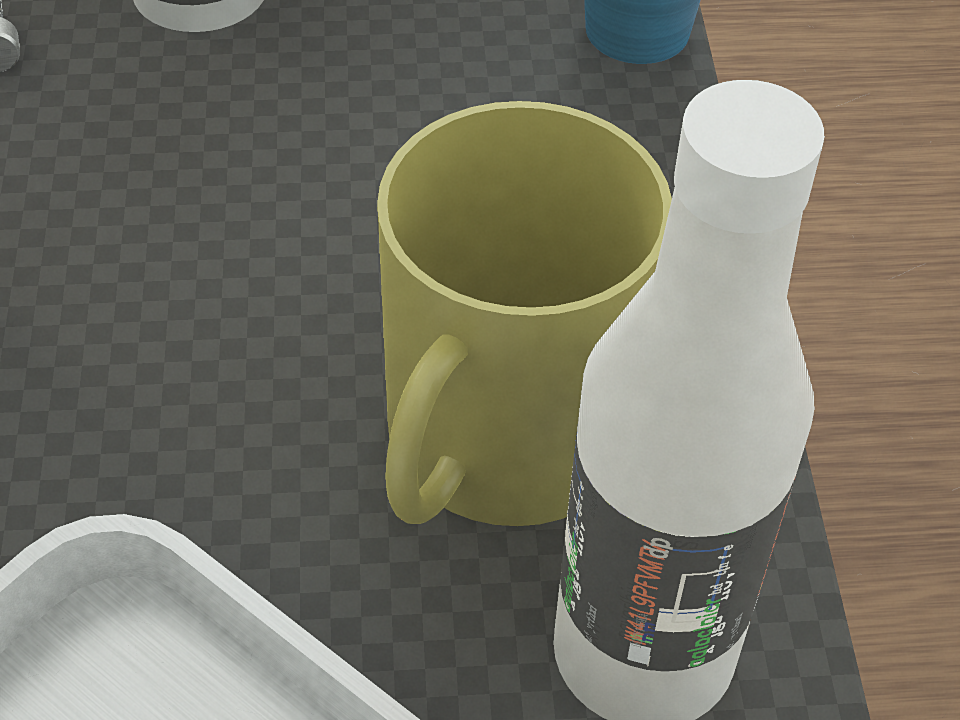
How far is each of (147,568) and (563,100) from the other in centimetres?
28.1

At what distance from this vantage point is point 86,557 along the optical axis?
511 millimetres

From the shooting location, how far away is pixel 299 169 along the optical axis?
650mm

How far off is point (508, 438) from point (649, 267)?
7.6 cm

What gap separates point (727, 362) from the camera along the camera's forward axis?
37.1 centimetres

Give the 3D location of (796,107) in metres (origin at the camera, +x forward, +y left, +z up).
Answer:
(0.340, -0.068, 0.054)

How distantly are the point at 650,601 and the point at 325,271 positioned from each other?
232mm

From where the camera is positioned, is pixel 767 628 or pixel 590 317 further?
pixel 767 628

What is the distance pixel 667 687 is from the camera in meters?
0.476

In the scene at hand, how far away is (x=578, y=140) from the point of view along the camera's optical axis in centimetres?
51.5

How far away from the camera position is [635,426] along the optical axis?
1.276ft

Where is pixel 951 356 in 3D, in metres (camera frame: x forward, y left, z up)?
(1.637, -0.490, 0.004)

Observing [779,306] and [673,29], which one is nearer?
[779,306]

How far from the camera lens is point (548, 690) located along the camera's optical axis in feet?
1.661

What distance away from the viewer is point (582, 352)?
1.556ft

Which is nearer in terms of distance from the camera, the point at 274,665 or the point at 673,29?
the point at 274,665

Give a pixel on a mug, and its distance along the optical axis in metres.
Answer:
(514, 244), 0.561 metres

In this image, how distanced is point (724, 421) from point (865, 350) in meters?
1.306
